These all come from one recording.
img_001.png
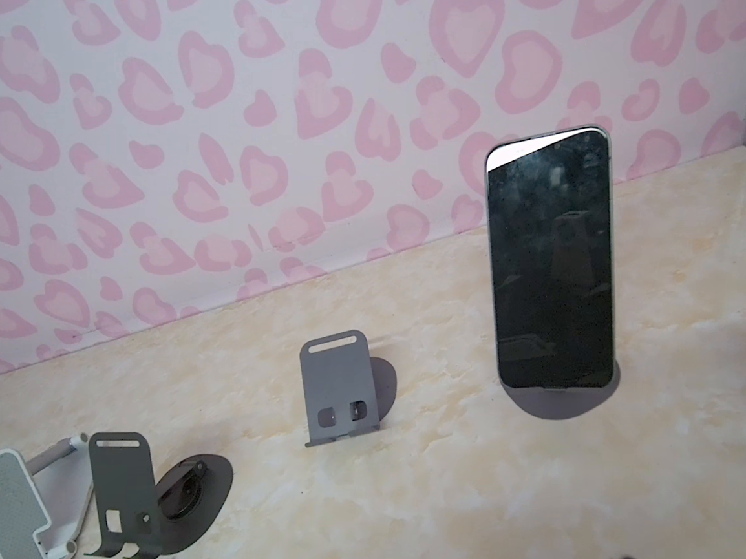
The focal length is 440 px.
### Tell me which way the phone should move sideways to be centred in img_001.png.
Left

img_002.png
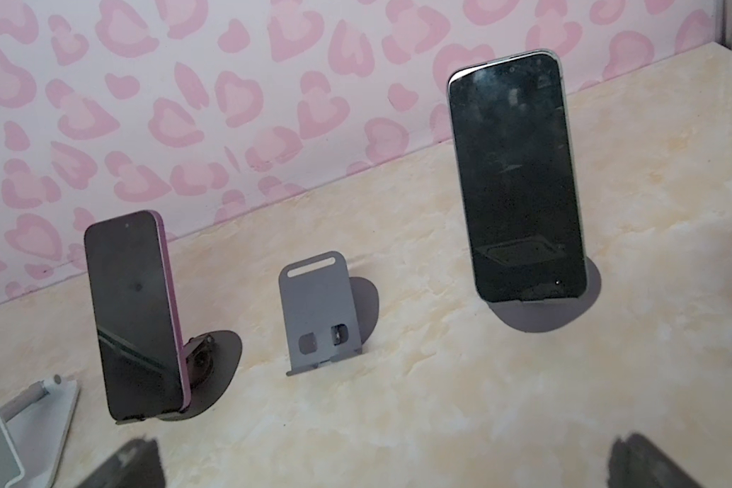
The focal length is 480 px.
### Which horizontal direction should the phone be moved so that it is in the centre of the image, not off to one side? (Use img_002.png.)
Left

